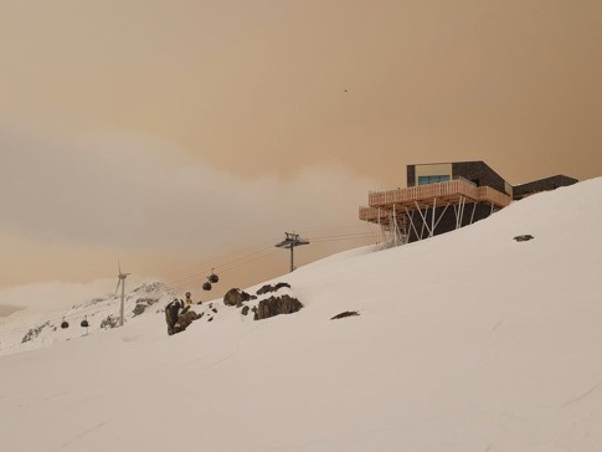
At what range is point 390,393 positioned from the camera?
353 inches

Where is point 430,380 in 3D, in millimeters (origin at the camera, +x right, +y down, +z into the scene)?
(2807, 3352, 8981)

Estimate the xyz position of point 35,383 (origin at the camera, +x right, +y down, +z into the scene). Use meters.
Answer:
(-12.58, 7.48, 21.01)

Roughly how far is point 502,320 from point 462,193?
26802mm

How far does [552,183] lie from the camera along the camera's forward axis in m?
49.2

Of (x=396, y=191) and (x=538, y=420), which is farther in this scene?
(x=396, y=191)

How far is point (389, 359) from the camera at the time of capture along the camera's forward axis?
1083cm

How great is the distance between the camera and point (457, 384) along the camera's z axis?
844cm

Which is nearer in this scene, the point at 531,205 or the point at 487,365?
the point at 487,365

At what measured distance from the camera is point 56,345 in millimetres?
30462

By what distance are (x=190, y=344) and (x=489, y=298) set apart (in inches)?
547

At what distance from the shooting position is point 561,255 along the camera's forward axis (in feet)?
51.5

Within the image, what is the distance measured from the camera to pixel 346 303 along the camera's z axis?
18360 millimetres

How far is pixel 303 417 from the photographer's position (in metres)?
8.95

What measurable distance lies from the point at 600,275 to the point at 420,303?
5.75m

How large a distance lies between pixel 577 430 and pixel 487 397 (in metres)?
1.69

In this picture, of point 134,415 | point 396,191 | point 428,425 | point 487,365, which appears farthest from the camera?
point 396,191

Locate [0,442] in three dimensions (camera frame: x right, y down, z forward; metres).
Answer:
(-9.15, 6.63, 13.60)

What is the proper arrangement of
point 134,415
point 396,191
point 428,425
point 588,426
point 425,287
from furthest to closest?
1. point 396,191
2. point 425,287
3. point 134,415
4. point 428,425
5. point 588,426

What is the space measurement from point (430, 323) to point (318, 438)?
19.9 feet

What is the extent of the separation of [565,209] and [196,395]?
21.4 meters

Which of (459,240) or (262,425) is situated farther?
(459,240)

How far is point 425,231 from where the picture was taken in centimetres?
4116
